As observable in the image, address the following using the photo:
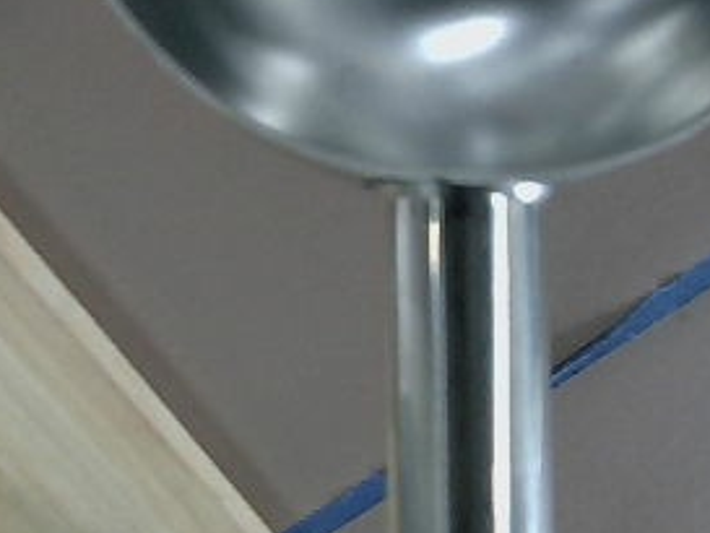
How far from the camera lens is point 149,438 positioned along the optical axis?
0.39 m

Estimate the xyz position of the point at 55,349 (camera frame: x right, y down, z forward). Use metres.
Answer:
(-0.091, 0.025, 0.374)

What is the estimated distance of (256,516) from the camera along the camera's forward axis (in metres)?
0.41

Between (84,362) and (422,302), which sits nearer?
(422,302)

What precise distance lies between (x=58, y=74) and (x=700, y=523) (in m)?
0.27

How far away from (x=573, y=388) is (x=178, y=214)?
0.471ft

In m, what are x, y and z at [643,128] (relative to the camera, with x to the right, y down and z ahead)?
(0.029, -0.014, 0.120)

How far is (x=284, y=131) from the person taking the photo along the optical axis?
0.12m

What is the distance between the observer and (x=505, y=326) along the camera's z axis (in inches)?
4.43

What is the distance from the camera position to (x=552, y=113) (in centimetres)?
11.4

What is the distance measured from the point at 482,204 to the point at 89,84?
0.27 metres

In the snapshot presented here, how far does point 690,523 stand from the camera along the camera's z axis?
0.43 meters

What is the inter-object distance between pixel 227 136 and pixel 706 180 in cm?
15.4

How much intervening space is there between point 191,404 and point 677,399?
6.40 inches

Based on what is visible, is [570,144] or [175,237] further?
[175,237]

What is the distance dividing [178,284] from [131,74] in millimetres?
70

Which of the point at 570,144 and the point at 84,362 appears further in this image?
the point at 84,362

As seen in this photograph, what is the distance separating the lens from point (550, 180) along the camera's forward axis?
118 mm

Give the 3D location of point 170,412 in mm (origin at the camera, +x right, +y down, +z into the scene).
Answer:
(-60, 47, 397)

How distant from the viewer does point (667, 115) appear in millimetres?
121

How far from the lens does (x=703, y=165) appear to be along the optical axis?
0.38 m
